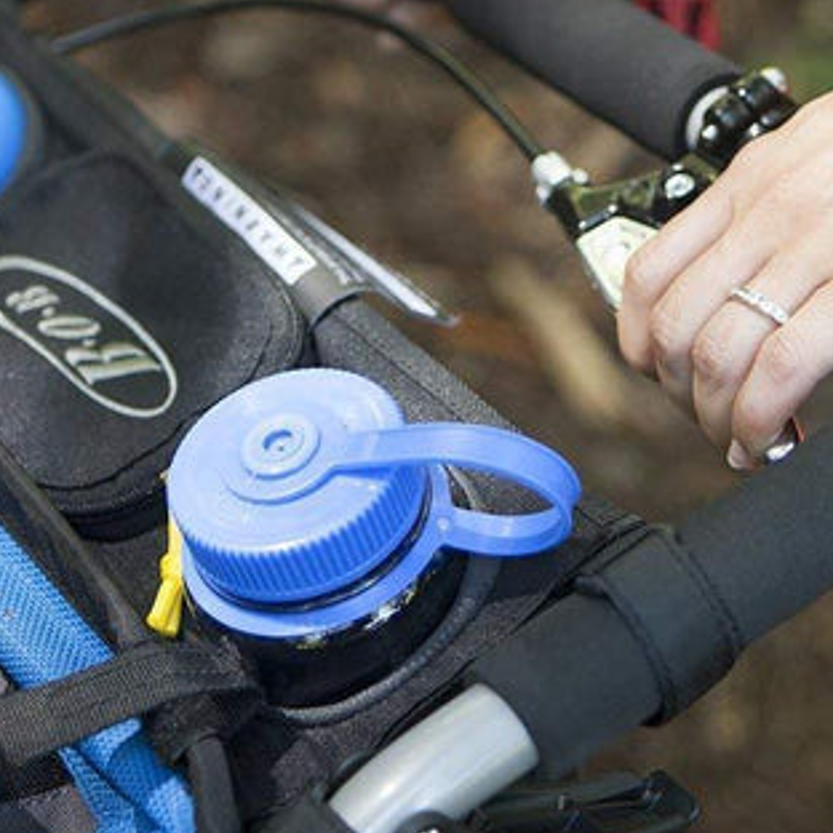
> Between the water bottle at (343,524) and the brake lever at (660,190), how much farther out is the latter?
Around 4.6 inches
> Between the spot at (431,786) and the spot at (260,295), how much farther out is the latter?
Around 5.5 inches
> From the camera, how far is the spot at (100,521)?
Around 28.9 inches
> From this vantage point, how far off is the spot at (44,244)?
Around 31.3 inches
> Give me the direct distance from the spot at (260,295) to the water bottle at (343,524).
Around 5.2 inches
